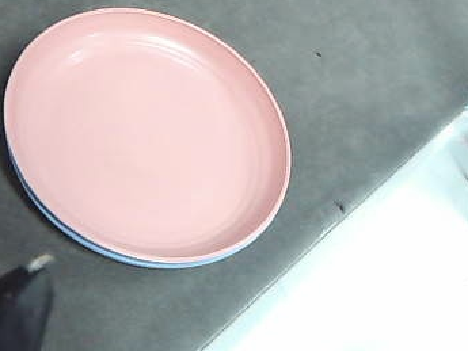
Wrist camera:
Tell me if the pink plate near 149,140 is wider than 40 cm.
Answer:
no
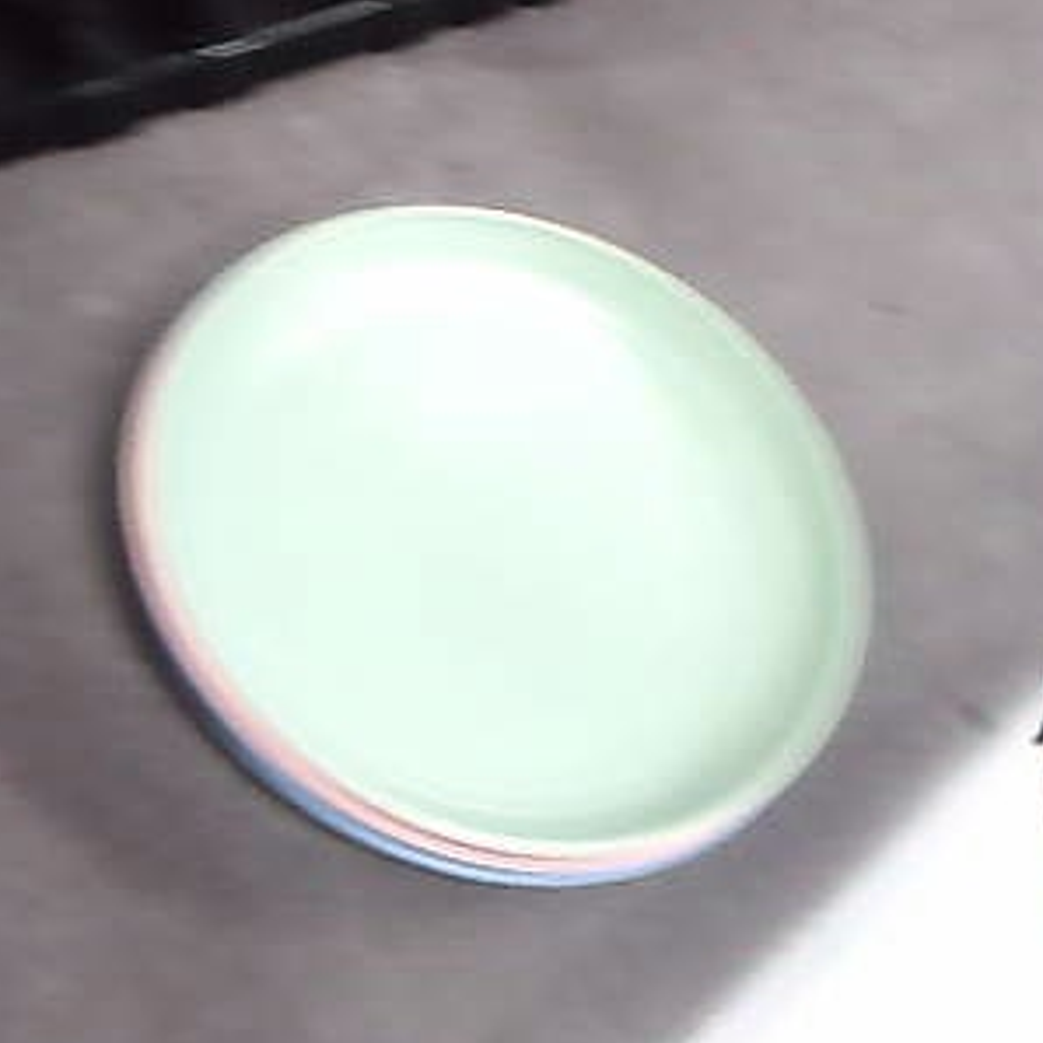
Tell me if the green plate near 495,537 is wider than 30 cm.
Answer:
no
